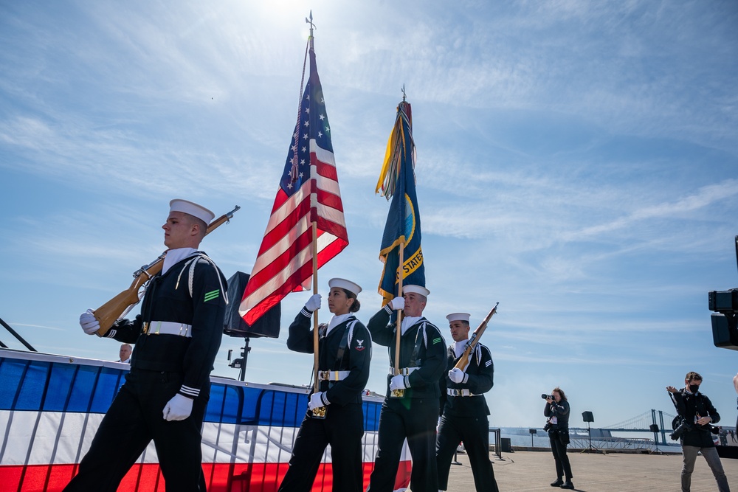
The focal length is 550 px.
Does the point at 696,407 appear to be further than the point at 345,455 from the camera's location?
Yes

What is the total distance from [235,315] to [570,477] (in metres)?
7.59

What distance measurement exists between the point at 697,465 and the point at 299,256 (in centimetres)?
1758

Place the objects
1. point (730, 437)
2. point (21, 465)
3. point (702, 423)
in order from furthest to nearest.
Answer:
point (730, 437)
point (702, 423)
point (21, 465)

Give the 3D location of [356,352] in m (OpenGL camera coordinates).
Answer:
(-0.12, -1.01, -5.23)

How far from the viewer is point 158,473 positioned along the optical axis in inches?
218

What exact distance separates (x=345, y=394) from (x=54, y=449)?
2618 millimetres

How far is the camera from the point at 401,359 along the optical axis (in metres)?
6.20

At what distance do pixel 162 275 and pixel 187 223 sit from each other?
0.48 meters

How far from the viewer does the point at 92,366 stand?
521 centimetres

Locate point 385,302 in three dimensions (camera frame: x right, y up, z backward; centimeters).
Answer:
(20, -69, -677)

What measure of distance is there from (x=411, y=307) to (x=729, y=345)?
10.3 ft

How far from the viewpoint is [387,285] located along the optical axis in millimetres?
6824

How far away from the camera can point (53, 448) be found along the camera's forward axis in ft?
15.9

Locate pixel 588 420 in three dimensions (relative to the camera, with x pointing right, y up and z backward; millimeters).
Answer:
(10807, -8610, -27031)

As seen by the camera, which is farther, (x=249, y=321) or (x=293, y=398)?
(x=293, y=398)

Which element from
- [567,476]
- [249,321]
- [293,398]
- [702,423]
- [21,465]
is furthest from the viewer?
[567,476]

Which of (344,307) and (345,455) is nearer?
(345,455)

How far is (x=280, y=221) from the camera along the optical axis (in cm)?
606

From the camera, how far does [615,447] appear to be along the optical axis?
122 ft

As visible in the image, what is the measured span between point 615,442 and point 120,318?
41.2 m

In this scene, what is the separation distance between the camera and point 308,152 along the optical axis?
6.43 metres

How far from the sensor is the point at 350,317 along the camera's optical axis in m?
5.61
